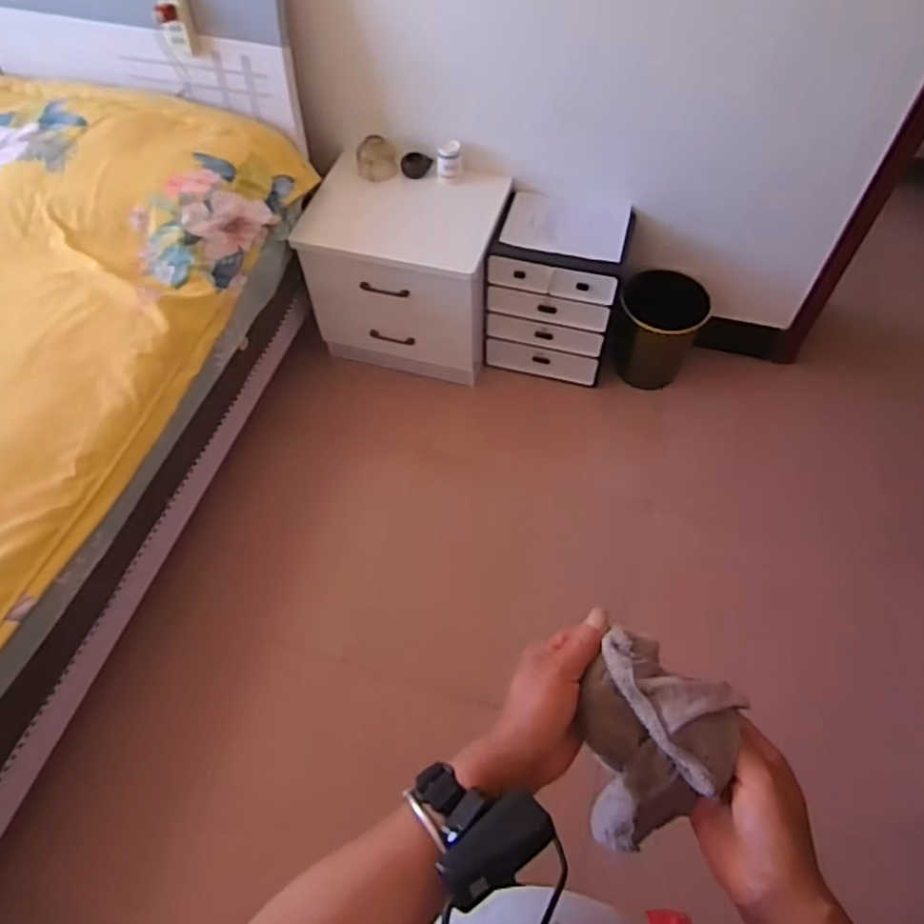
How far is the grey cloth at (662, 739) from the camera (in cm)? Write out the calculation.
Edges: (618, 625), (618, 852)
Actual size ≈ 16.4 cm
Size in the image = 852 - 625 = 227 px
Focal length ≈ 650 px
Distance = focal length · actual size / size in the image = 650 · 16.4 / 227 = 47.0 cm
